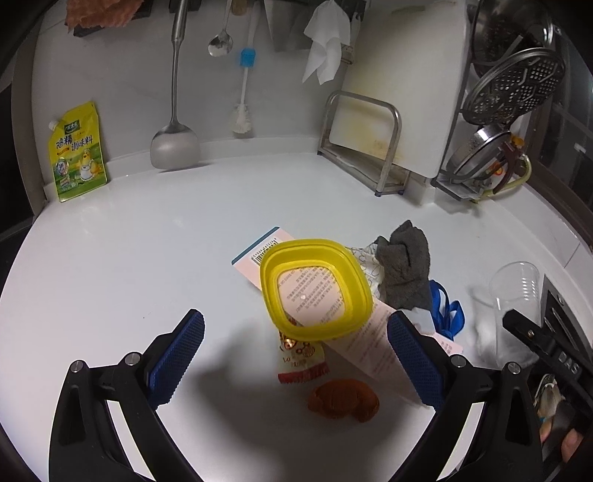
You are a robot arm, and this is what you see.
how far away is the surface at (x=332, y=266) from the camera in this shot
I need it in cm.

It's 17.4 cm away.

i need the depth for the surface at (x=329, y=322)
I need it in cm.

About 14.8 cm from the camera.

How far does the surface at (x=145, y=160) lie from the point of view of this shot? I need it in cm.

Looks like 35.9 cm.

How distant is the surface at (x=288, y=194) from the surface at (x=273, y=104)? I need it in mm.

Straight line: 232 mm.

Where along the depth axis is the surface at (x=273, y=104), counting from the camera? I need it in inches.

That's 16.7 in.

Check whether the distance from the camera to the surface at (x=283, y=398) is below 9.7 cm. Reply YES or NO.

NO.

